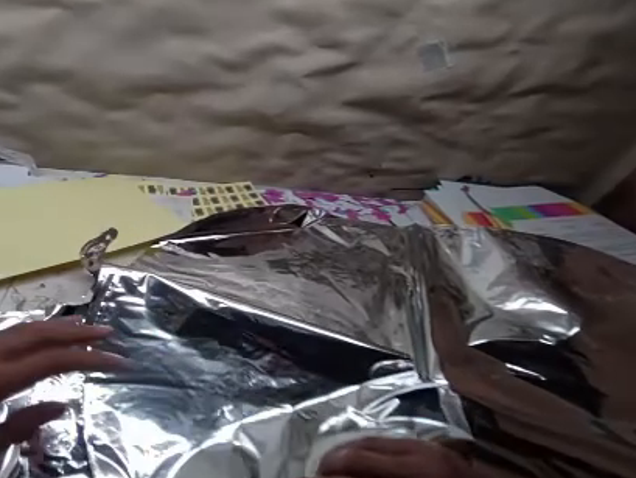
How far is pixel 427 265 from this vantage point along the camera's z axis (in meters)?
0.650

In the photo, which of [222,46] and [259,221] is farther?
[259,221]

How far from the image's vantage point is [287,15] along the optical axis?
513mm

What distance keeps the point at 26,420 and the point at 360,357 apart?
30.7 cm

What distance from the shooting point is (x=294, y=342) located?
486mm

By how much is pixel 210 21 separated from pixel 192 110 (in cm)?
14.2

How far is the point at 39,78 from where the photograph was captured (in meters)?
0.493

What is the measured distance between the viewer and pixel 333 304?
1.852 feet

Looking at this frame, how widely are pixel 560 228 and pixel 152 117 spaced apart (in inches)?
20.79

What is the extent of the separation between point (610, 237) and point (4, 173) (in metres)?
0.760

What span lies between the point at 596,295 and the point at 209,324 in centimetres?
40.4

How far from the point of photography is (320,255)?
63.8cm

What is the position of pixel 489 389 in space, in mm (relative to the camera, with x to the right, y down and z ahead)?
(133, 167, 527)

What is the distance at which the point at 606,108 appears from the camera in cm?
74.1

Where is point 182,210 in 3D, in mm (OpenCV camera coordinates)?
(-170, -46, 614)

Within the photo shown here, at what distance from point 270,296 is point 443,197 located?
0.338m

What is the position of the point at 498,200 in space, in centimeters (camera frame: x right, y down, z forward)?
(22.0, -7.4, 75.5)

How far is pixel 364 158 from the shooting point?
2.349 ft

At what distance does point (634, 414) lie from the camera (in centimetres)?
56.0
